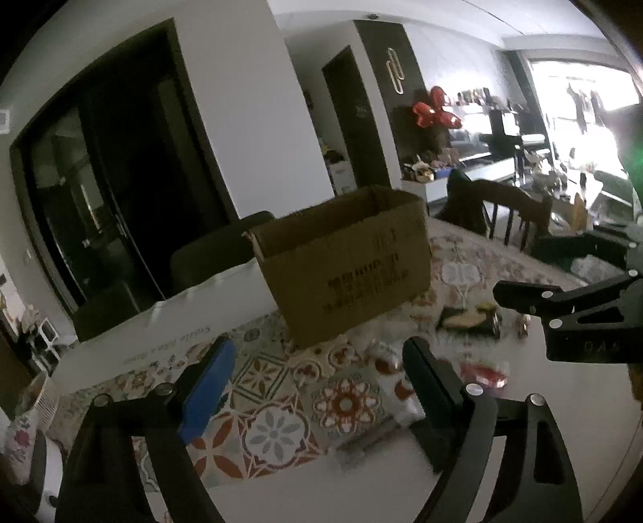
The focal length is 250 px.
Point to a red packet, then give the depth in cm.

<482, 372>, 20 centimetres

